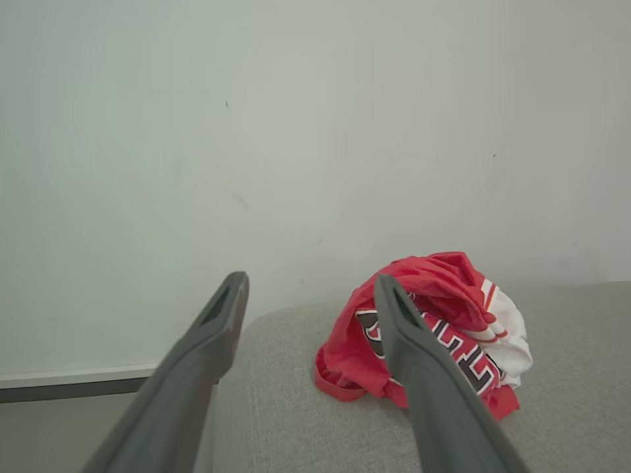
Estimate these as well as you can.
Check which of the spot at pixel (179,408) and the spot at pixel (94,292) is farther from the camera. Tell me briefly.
The spot at pixel (94,292).
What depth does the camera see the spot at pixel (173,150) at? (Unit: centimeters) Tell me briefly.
54.7 cm from the camera.
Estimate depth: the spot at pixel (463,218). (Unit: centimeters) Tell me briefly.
Roughly 73.6 cm from the viewpoint.
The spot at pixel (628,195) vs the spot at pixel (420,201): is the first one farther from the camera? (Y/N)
Y
